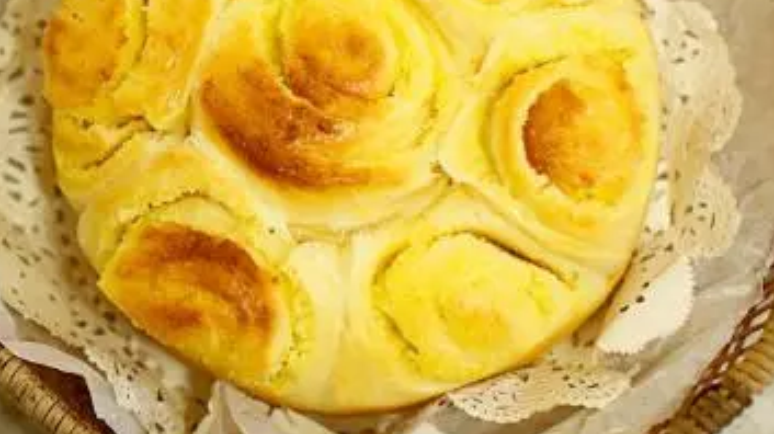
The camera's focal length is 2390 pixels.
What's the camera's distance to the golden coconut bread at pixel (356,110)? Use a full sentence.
The range from the camera to the golden coconut bread at pixel (356,110) is 0.665 metres.

